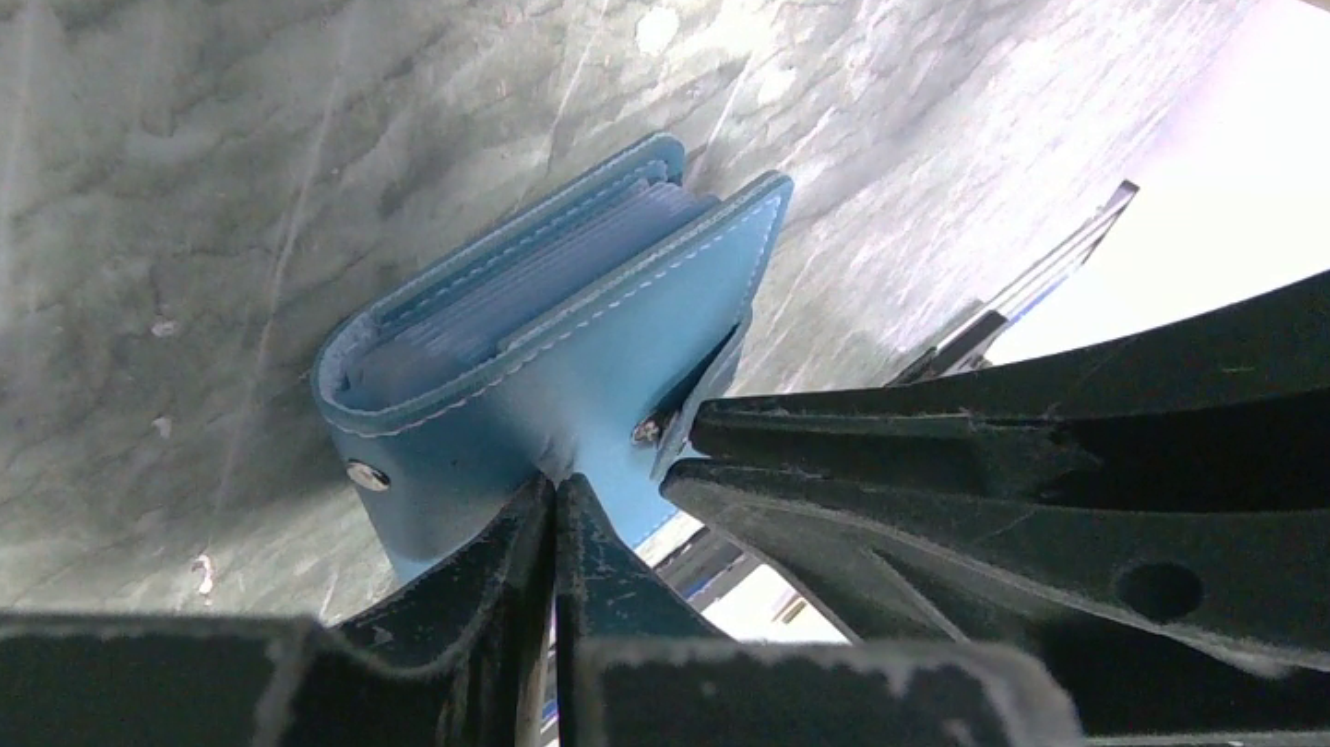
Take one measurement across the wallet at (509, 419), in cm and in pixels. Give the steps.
Physical size ≈ 7.8 cm
Opposite edges: (365, 506), (765, 265)
Apparent size = √((765 - 365)² + (506 - 265)²) = 467 px
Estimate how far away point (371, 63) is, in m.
0.085
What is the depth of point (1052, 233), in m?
0.444
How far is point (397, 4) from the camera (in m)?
0.083
